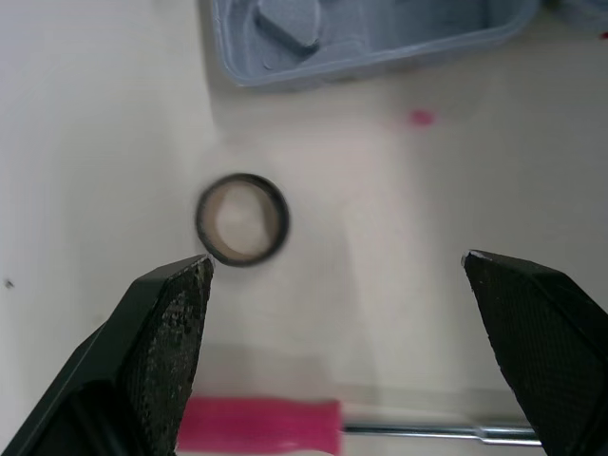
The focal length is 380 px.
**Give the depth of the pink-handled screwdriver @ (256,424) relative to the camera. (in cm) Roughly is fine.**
I'd estimate 15 cm.

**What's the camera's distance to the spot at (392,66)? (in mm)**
I'd say 143 mm.

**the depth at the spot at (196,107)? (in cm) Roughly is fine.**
Around 17 cm.

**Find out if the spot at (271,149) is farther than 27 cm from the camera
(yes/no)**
no

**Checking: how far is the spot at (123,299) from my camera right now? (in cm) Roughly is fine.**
7 cm from the camera.

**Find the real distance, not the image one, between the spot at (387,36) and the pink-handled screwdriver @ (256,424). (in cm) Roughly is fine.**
That's roughly 16 cm.

